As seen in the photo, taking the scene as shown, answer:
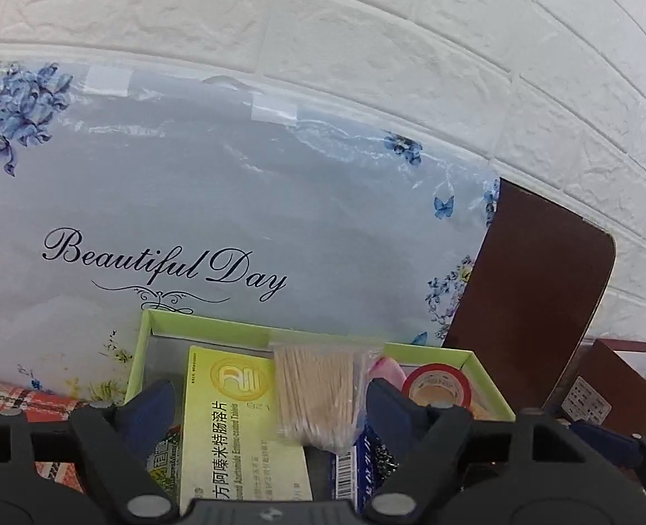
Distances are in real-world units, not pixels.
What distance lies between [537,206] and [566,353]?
0.656 ft

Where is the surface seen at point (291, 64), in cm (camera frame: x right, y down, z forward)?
(-1.8, -13.5, 26.0)

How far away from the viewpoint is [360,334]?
32.8 centimetres

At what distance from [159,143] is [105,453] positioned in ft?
0.69

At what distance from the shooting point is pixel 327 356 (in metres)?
0.26

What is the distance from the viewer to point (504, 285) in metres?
0.35

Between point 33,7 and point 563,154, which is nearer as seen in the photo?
point 33,7

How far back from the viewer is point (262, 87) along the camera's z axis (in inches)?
10.14

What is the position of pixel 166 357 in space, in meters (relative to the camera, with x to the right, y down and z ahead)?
(-0.116, 0.071, 0.287)

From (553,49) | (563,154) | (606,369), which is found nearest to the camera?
(553,49)

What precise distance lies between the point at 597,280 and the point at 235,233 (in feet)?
1.27

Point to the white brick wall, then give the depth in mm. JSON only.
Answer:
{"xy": [277, 18], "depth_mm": 244}

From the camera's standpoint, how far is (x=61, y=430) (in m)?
0.08

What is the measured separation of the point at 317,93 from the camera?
0.890 ft

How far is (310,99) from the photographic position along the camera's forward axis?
0.27m

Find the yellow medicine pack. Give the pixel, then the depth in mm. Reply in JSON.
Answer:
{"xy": [238, 437], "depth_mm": 201}

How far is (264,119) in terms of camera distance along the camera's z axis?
24.8 centimetres

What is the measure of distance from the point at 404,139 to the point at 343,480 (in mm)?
223

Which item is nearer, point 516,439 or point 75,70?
point 516,439
